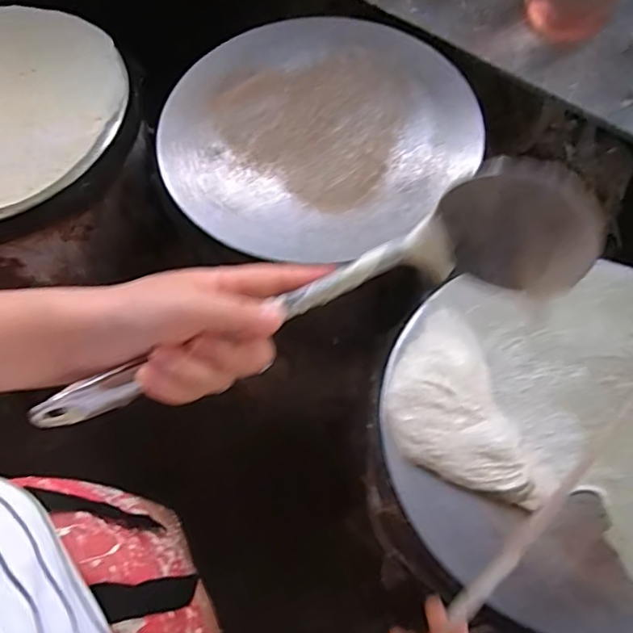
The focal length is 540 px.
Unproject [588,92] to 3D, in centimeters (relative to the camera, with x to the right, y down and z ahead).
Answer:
(32.8, -27.0, 64.8)

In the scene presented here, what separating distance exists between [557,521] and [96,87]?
0.71 m

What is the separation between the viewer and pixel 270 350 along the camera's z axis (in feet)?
1.04

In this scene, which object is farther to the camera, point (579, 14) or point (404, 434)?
point (579, 14)

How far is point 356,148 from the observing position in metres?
0.60

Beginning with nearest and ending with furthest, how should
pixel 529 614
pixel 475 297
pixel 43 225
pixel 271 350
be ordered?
pixel 271 350
pixel 529 614
pixel 475 297
pixel 43 225

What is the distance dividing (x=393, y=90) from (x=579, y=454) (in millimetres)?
452

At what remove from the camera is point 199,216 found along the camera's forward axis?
0.59 meters

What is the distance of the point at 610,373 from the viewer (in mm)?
526

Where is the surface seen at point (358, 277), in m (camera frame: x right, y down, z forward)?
(0.025, -0.023, 0.321)

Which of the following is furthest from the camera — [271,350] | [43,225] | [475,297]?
[43,225]

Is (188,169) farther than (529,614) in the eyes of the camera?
Yes

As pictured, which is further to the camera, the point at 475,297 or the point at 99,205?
the point at 99,205

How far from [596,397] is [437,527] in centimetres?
19.8

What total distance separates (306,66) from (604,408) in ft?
1.67

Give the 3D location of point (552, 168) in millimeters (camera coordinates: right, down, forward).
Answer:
(121, -76, 277)

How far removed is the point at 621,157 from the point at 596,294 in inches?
16.41

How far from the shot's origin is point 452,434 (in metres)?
0.49

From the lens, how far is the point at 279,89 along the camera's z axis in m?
0.64

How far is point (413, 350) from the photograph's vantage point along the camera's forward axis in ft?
1.78

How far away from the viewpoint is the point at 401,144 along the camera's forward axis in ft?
2.00

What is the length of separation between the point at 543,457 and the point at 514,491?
48mm

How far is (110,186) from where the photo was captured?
679mm
